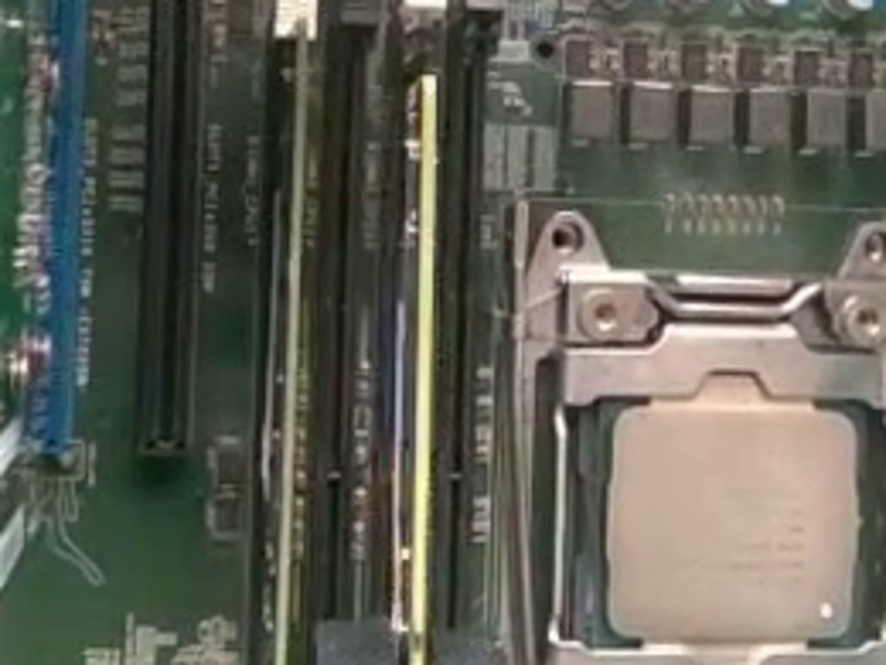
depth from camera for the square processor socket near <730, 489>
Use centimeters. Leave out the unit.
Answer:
22.8
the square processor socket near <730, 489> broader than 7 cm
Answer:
Nope
